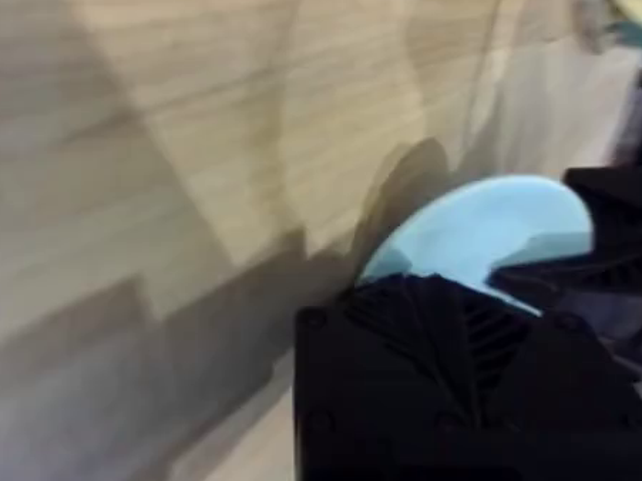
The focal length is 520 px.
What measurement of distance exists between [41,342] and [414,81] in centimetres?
15.2

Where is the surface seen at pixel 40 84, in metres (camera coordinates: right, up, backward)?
(-0.043, 0.024, -0.078)

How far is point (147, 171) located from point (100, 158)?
11mm

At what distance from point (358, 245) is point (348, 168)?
0.117ft

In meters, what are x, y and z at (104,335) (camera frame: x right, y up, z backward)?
(-0.046, -0.020, -0.107)

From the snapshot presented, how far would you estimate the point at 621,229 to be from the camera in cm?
23.7

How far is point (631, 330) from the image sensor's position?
218 millimetres

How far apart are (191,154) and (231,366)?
0.071 meters

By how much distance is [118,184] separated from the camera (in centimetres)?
9.6

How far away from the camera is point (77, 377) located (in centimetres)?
10.5

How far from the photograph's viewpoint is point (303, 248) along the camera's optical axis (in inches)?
6.46

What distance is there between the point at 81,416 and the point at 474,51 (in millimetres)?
210

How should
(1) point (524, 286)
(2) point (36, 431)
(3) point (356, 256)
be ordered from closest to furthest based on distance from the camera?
(2) point (36, 431)
(3) point (356, 256)
(1) point (524, 286)

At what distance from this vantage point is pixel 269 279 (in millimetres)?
153

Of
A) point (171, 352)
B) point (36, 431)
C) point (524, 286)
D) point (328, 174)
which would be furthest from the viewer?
point (524, 286)

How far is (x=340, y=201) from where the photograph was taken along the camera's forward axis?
0.174m

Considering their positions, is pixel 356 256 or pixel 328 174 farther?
pixel 356 256

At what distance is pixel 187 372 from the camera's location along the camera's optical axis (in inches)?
5.34

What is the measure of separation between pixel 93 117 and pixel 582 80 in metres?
0.499

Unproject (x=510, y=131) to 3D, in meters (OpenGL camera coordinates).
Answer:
(0.116, 0.067, -0.331)

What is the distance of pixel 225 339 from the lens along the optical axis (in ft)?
0.476

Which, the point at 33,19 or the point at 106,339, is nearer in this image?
the point at 33,19

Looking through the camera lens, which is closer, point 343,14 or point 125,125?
point 125,125
